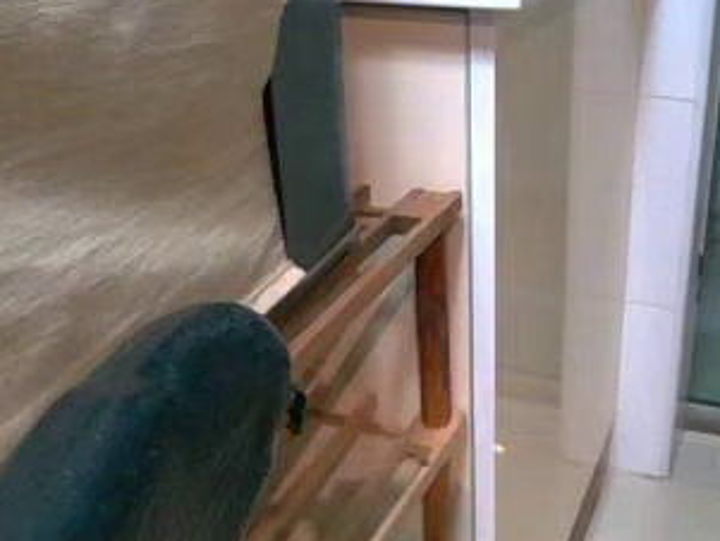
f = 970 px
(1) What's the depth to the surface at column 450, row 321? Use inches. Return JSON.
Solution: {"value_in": 27.6}
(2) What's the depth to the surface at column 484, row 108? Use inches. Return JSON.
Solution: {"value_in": 24.7}
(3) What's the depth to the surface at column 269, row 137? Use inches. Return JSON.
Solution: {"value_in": 18.2}
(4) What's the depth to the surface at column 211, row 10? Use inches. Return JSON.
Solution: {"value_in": 15.4}
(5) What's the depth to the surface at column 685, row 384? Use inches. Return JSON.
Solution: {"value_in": 49.6}
